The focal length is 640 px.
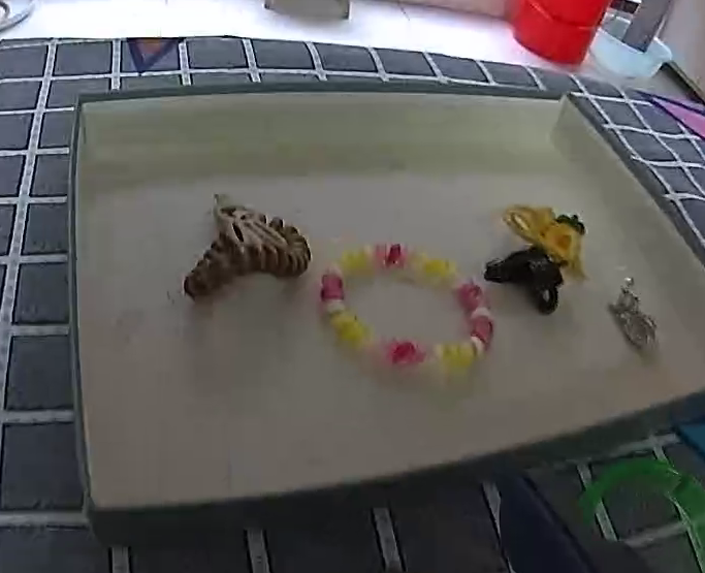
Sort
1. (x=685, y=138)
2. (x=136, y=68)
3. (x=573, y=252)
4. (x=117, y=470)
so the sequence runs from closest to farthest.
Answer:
(x=117, y=470) → (x=573, y=252) → (x=136, y=68) → (x=685, y=138)

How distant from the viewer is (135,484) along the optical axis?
0.615 ft

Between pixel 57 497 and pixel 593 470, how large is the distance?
0.645ft

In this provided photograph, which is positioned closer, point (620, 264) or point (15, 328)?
point (15, 328)

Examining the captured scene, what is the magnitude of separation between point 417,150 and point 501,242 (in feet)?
0.239

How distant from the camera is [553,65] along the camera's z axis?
72.67 inches

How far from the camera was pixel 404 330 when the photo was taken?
0.255 metres

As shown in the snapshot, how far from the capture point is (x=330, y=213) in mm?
296

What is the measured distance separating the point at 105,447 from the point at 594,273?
0.794 feet

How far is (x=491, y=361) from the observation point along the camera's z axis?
0.254 metres

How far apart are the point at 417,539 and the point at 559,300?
13.9 centimetres

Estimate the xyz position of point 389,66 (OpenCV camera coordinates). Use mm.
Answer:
(29, -147, 413)

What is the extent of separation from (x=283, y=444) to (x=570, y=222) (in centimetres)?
18.7

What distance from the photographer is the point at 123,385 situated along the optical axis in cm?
21.1

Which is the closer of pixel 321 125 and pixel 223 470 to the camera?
pixel 223 470

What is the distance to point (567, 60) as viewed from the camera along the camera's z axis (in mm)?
1853

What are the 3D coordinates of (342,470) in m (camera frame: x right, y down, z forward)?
(-0.002, 0.061, 0.208)

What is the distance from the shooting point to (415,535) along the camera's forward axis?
20.1 centimetres

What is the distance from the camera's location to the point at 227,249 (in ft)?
0.812

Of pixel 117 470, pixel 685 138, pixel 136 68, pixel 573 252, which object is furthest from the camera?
pixel 685 138

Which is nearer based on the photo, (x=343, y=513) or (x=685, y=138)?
(x=343, y=513)

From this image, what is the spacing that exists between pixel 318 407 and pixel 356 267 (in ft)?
0.231

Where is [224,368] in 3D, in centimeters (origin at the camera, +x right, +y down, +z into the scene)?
(-4.6, 3.0, 22.5)
